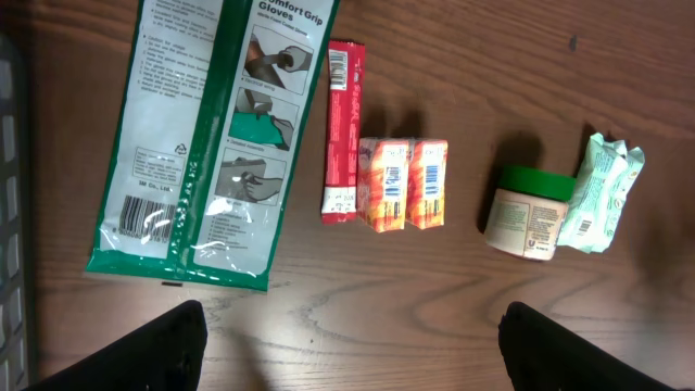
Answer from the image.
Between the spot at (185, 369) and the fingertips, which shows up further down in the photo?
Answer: the spot at (185, 369)
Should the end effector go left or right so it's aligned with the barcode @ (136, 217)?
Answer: left
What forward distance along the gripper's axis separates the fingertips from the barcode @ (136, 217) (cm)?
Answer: 16
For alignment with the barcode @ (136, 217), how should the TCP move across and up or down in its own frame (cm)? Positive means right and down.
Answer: -16, 6
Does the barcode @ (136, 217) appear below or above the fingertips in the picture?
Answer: above
